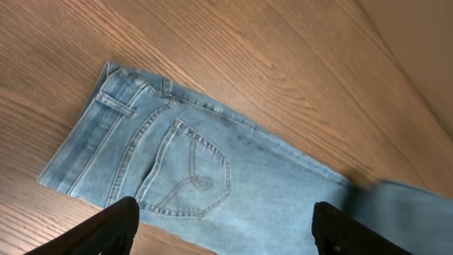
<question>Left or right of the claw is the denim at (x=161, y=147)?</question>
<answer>left</answer>
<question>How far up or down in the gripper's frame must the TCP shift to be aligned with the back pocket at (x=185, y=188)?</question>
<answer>down 17.0 cm</answer>
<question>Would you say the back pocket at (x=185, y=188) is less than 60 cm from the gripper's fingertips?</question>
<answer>yes</answer>
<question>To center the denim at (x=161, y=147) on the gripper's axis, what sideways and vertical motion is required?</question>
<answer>left 9.6 cm, down 10.1 cm</answer>
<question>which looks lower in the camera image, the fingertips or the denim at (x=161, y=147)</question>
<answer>the fingertips</answer>
